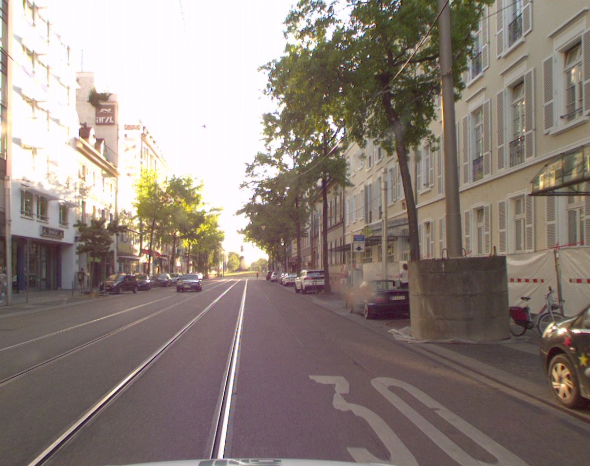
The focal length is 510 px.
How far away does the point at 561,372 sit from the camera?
6409 mm

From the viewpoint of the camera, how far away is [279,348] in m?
9.73

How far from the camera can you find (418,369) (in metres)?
8.20

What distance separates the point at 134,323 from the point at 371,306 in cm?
767

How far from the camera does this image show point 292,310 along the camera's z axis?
19.7 meters

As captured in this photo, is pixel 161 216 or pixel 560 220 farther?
pixel 161 216

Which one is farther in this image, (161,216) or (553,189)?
(161,216)

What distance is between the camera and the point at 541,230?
17.1 metres

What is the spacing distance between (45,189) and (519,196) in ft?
93.9

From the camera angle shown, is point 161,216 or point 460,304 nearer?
point 460,304

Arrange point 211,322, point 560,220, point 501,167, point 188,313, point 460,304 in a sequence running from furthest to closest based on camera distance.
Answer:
point 501,167 → point 188,313 → point 560,220 → point 211,322 → point 460,304

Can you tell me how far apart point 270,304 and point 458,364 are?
47.5 ft

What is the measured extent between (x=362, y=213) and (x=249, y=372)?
35878mm

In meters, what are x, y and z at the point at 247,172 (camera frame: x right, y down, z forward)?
(-4.90, -5.68, 49.33)

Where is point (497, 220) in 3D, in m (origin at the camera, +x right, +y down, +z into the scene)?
(7.25, -0.41, 19.96)

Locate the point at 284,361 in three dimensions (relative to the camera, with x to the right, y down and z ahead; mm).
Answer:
(-228, 2112, 8432)

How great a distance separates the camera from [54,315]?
1728cm

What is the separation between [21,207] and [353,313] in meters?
22.0

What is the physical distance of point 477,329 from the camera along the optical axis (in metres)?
11.6

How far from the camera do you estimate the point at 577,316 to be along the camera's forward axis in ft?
20.6

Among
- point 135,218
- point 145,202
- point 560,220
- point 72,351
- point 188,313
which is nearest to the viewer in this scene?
point 72,351

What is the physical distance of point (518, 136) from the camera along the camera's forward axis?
18.8m

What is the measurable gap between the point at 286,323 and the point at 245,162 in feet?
116
